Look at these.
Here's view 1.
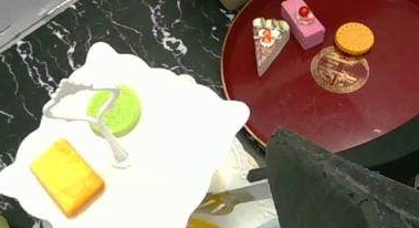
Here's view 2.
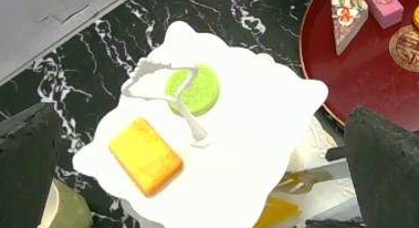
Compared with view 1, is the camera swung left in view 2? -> yes
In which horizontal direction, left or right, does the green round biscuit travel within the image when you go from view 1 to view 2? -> right
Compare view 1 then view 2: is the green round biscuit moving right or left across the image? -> right
